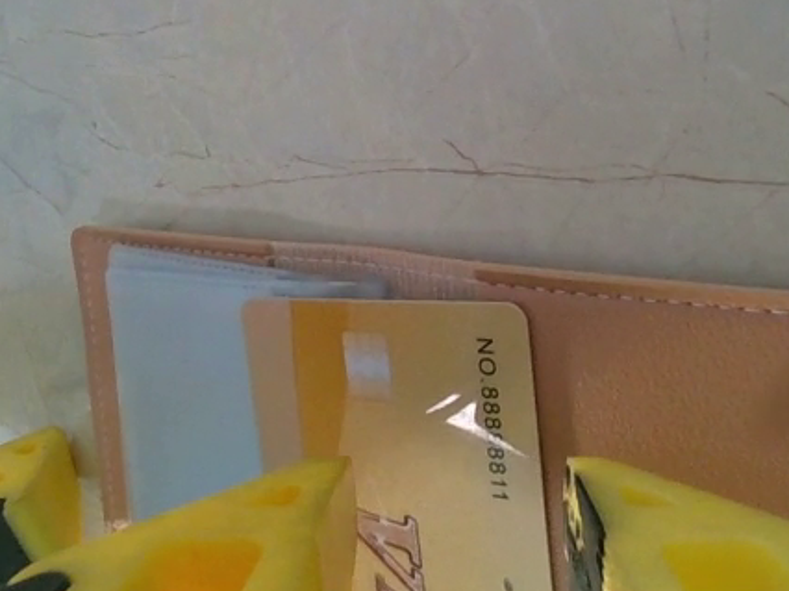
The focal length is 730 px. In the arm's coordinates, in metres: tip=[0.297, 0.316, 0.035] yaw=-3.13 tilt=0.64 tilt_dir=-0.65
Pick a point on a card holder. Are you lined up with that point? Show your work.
Card holder: at (734, 388)
Going straight down, the gripper lands at: (525, 442)
Gap right in the picture ≈ 0.029 m
Gap up in the picture ≈ 0.012 m
Picture right, in the arm's axes = (cos(yaw), sin(yaw)) = (cos(-3.13), sin(-3.13)) = (-1.000, -0.012)
Picture up, in the arm's axes = (-sin(yaw), cos(yaw)) = (0.012, -1.000)
Move = gap right × picture right + gap up × picture up = 0.029 × (-1.000, -0.012) + 0.012 × (0.012, -1.000) = (-0.029, -0.012) m
New position = tip + move = (0.297, 0.316) + (-0.029, -0.012) = (0.268, 0.304) m
Length of the move = √((-0.029)² + (-0.012)²) = 0.031 m
Lined up (within 0.02 m)? 0.031 ≥ 0.02, so no
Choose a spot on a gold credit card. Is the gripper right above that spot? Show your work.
Gold credit card: at (421, 395)
Going straight down, the gripper lands at: (525, 442)
Gap right in the picture ≈ -0.018 m
Gap up in the picture ≈ 0.004 m
Picture right, in the arm's axes = (cos(yaw), sin(yaw)) = (cos(-3.13), sin(-3.13)) = (-1.000, -0.012)
Picture up, in the arm's axes = (-sin(yaw), cos(yaw)) = (0.012, -1.000)
Move = gap right × picture right + gap up × picture up = -0.018 × (-1.000, -0.012) + 0.004 × (0.012, -1.000) = (0.018, -0.004) m
New position = tip + move = (0.297, 0.316) + (0.018, -0.004) = (0.315, 0.312) m
Length of the move = √(0.018² + (-0.004)²) = 0.018 m
Lined up (within 0.02 m)? 0.018 < 0.02, so yes
